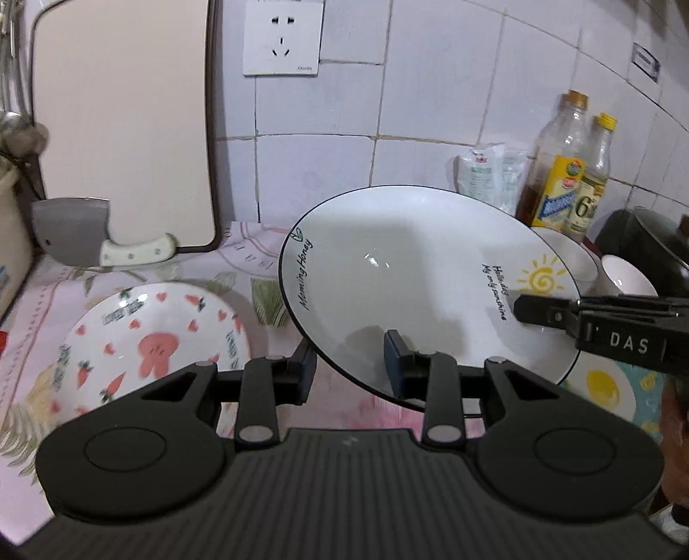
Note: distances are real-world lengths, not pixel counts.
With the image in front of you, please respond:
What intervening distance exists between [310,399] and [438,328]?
4.91 inches

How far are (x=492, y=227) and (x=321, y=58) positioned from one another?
0.264 metres

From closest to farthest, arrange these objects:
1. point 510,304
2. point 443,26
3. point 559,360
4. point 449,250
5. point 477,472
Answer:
point 477,472 → point 559,360 → point 510,304 → point 449,250 → point 443,26

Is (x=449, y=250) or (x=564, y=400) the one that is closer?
(x=564, y=400)

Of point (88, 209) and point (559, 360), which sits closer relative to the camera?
point (559, 360)

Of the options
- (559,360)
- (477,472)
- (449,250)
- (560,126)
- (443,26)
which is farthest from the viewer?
(560,126)

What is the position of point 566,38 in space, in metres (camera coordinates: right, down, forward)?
(0.325, -0.337, 0.296)

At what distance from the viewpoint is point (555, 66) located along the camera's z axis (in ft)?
1.076

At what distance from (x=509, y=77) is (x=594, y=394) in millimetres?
408

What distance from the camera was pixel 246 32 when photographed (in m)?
0.271

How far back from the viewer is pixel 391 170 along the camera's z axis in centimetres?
42.0

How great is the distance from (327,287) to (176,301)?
0.180 meters

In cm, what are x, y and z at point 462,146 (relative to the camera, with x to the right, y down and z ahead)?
(16.1, -16.9, 40.6)

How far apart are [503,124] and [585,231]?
256 mm

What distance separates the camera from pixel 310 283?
0.188m

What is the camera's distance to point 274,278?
35.2cm

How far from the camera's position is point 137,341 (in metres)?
0.256

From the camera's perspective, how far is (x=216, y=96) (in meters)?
0.319

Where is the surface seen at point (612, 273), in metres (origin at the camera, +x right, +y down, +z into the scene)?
(0.395, 0.010, 0.356)

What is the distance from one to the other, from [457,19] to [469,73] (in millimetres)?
75

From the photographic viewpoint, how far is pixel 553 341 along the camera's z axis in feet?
0.538

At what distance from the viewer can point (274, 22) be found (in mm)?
270

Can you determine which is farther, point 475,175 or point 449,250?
point 475,175
